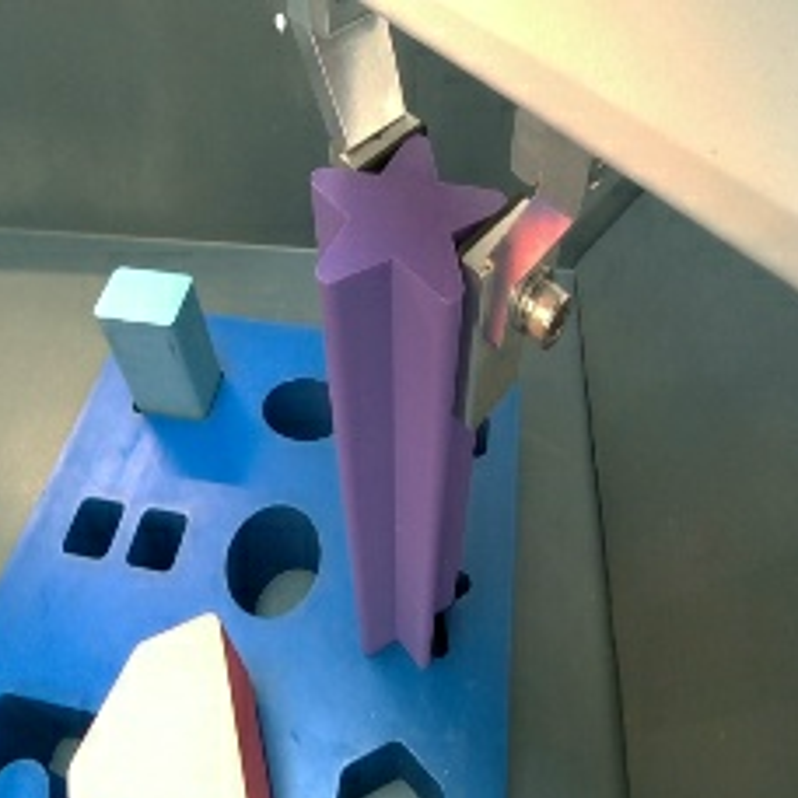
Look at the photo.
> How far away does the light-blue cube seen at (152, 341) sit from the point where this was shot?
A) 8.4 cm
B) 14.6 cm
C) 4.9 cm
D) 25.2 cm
D
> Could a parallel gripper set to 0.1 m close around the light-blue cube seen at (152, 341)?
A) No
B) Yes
B
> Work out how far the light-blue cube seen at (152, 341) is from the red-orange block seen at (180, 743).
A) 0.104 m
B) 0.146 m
B
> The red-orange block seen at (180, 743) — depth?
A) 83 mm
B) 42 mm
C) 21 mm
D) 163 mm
D
